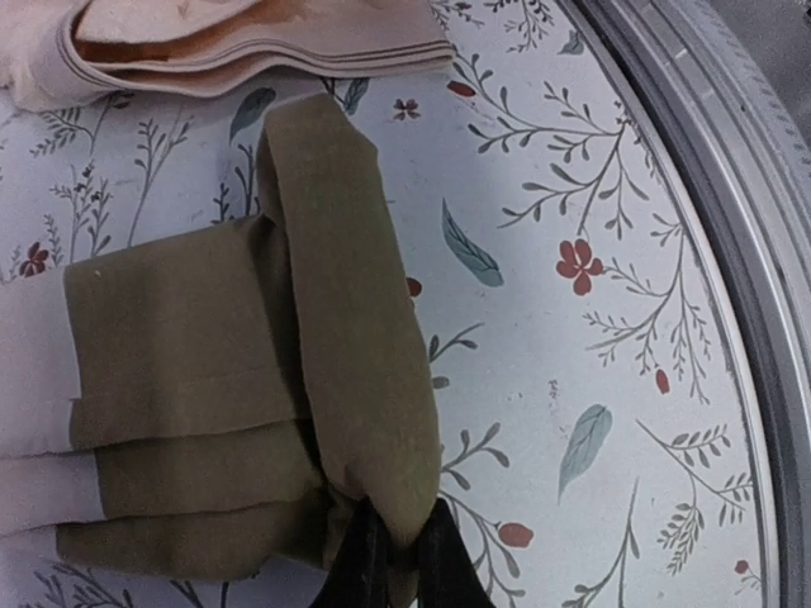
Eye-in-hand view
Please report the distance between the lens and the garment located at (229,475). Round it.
9 centimetres
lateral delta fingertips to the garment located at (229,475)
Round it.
4 centimetres to the left
